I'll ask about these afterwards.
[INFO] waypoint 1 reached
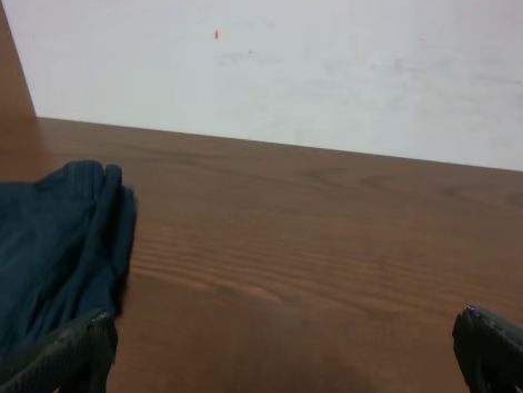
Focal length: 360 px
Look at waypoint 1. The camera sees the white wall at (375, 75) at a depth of 533 mm.
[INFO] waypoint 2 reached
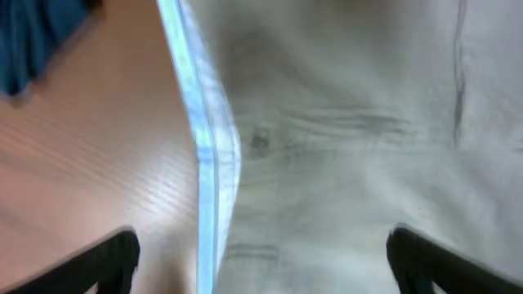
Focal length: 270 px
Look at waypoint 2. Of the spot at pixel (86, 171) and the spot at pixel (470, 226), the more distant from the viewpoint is the spot at pixel (470, 226).
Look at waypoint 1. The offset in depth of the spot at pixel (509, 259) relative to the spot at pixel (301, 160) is -199 mm.
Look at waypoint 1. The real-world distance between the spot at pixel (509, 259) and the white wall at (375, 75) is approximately 314 mm.
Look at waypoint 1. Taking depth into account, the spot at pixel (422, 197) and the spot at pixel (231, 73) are 347 mm apart.
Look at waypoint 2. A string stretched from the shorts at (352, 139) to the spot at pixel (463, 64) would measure 130 mm.
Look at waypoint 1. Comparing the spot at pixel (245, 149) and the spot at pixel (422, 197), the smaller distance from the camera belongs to the spot at pixel (422, 197).
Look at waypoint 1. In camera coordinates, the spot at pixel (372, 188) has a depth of 497 mm.
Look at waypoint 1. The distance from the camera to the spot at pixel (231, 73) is 579 mm.
